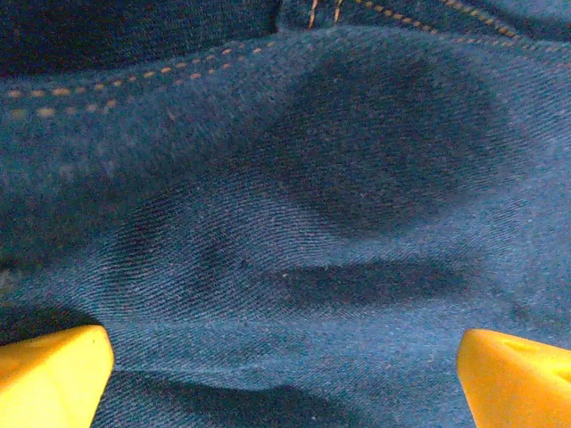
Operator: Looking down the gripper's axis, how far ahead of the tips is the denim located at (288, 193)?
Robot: roughly 1.9 centimeters
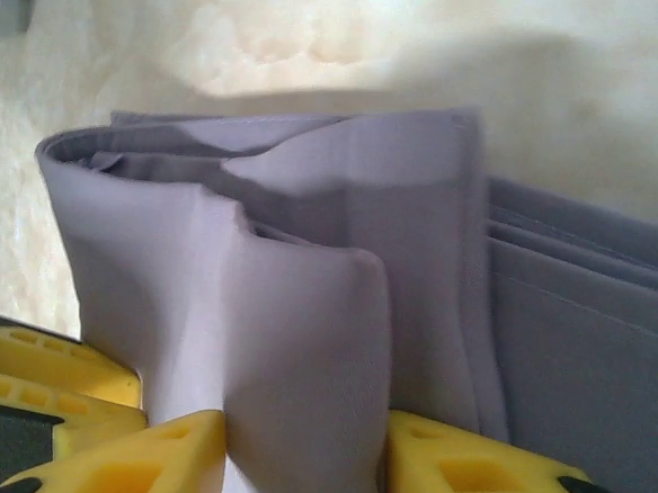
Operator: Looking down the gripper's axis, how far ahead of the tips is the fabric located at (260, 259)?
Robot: roughly 1.2 centimeters
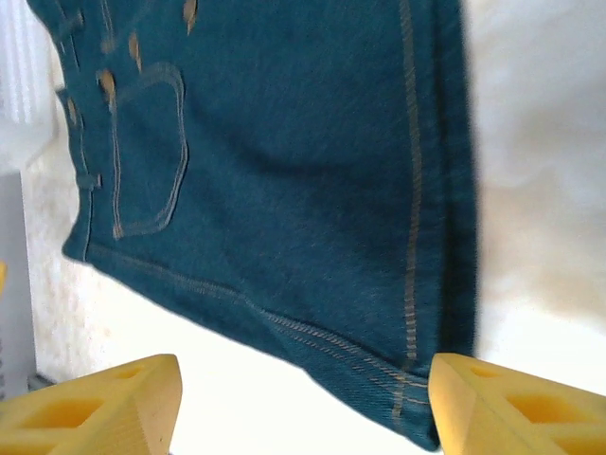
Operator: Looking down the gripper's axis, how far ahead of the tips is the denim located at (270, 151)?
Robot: roughly 14.7 centimeters
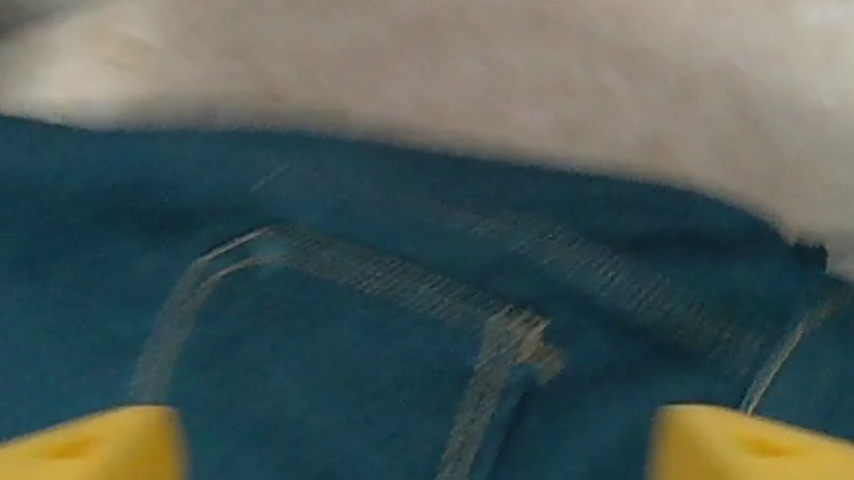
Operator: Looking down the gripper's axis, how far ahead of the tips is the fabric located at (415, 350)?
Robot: roughly 16.8 centimeters
